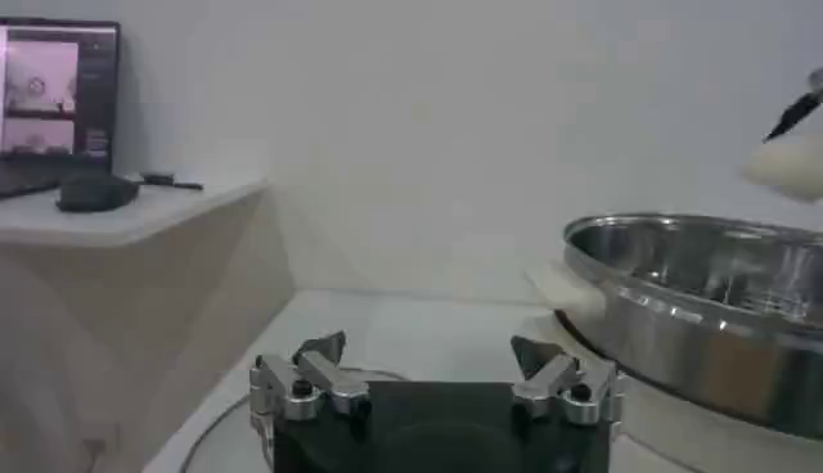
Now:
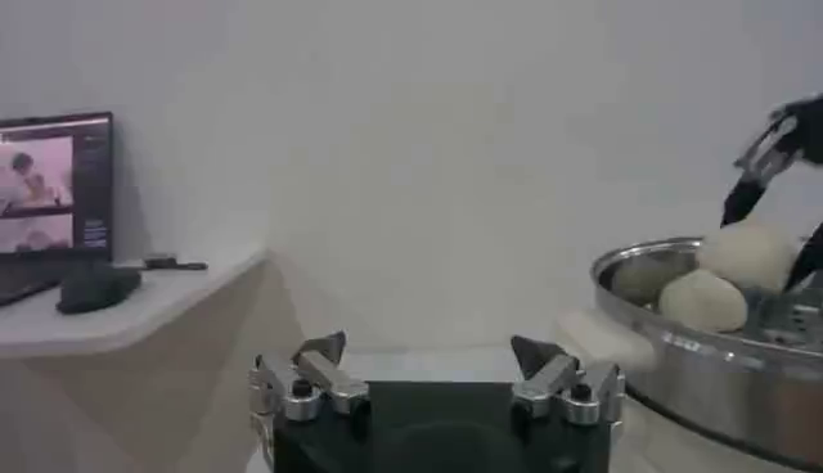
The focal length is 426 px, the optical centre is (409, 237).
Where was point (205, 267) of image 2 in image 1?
[201, 188]
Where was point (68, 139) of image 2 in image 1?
[74, 45]
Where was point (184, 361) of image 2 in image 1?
[173, 280]
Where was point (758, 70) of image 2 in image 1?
[767, 62]
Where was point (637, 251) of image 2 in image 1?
[611, 220]
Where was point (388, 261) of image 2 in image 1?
[381, 207]
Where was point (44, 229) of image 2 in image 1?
[44, 133]
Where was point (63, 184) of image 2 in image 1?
[67, 91]
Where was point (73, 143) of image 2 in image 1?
[79, 50]
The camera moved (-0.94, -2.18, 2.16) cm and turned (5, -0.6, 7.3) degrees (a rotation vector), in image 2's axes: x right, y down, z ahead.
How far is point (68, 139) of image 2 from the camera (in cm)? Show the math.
Match in image 1: (74, 45)
Lens distortion: small
Corrected for the turn = (74, 45) rotated by (-5, 0.6, -7.3) degrees = (73, 131)
Parallax in y = 131 - 139 = -8 px, too small to triangulate
Depth ≈ 72.9 cm
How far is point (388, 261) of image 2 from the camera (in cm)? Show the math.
Match in image 1: (381, 207)
Lens distortion: small
Corrected for the turn = (381, 207) rotated by (-5, 0.6, -7.3) degrees = (384, 248)
Parallax in y = 248 - 261 = -13 px
Pixels from centre = 248 - 237 = 11 px
Depth = (focal length × move down - pixels from centre × move ahead) / parallax = (426 × (-2.18) - 11 × 2.16) / (-13) = (-928.68 - 23.76) / (-13) = -952.44 / (-13) = 73.3 cm
